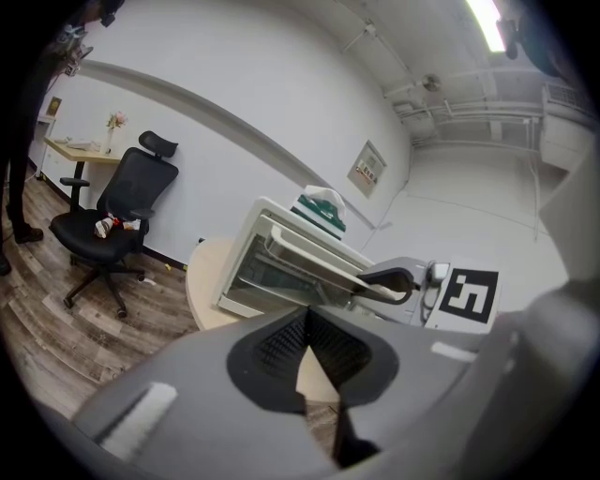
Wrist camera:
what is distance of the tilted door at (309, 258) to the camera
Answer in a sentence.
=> The estimated depth of the tilted door at (309, 258) from the camera is 181 millimeters.
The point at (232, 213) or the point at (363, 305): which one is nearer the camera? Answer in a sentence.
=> Of the point at (363, 305) and the point at (232, 213), the one nearer the lens is the point at (363, 305).
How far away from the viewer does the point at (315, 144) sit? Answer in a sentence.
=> The range from the camera to the point at (315, 144) is 1130 millimeters.
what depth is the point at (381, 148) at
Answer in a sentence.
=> The point at (381, 148) appears at a camera distance of 1432 millimeters.
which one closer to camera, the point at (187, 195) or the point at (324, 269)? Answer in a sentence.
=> The point at (187, 195) and the point at (324, 269) differ in depth, and the closer of them is the point at (324, 269).
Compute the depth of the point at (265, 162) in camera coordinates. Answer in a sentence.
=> Judging by eye, the point at (265, 162) is 1144 millimeters from the camera.
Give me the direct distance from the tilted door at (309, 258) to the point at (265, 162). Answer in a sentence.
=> Measured point to point, the tilted door at (309, 258) and the point at (265, 162) are 1236 millimeters apart.
